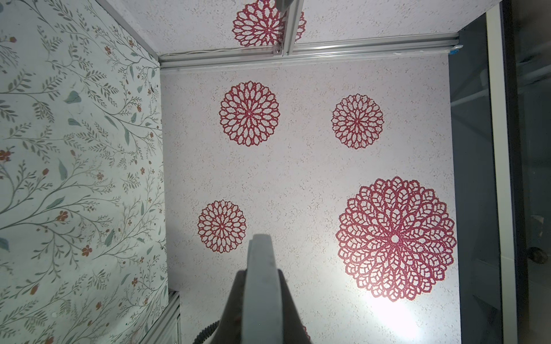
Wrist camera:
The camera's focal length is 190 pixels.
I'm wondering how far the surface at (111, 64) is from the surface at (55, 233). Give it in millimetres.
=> approx. 331 millimetres
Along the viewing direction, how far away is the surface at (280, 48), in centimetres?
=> approx. 62.2 centimetres
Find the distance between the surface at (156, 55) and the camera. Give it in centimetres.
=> approx. 64.4 centimetres
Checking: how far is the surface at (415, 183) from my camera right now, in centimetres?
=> approx. 63.7 centimetres
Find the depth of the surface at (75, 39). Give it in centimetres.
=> approx. 33.9 centimetres
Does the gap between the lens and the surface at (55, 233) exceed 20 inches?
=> no
